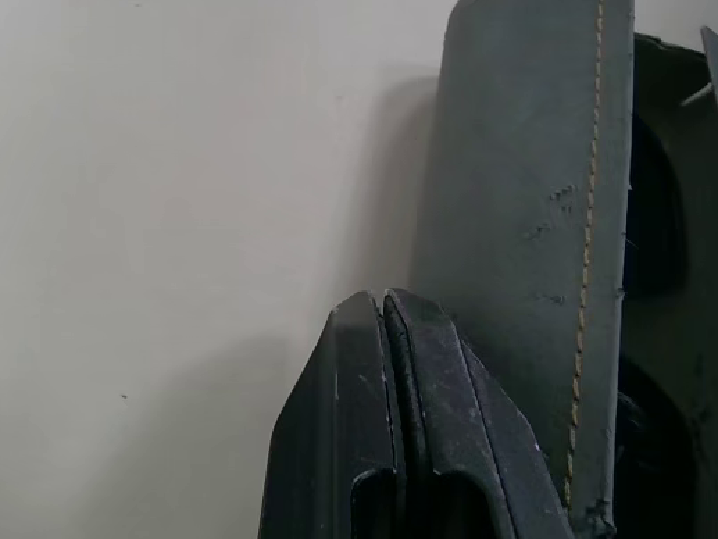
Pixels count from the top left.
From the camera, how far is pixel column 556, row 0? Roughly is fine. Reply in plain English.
111 millimetres or so.
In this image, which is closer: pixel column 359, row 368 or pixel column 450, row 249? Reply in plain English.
Closer: pixel column 359, row 368
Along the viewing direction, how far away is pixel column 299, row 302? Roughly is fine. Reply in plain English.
Close to 127 millimetres.
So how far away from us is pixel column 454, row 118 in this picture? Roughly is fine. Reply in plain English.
121 millimetres or so.
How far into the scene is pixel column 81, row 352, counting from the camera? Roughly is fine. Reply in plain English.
I'd estimate 115 millimetres.
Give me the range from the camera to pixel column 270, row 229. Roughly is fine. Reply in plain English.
132 millimetres or so.
